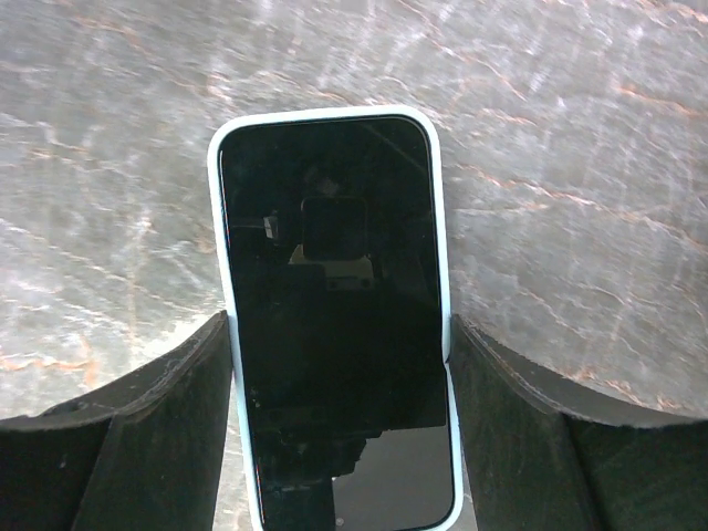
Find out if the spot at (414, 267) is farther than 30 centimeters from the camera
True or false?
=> False.
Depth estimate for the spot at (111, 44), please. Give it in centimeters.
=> 18.6
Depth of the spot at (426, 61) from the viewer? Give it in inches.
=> 7.0
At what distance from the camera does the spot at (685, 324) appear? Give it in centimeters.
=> 16.4
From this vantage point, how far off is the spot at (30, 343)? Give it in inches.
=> 7.1
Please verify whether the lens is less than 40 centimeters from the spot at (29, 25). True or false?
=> True.
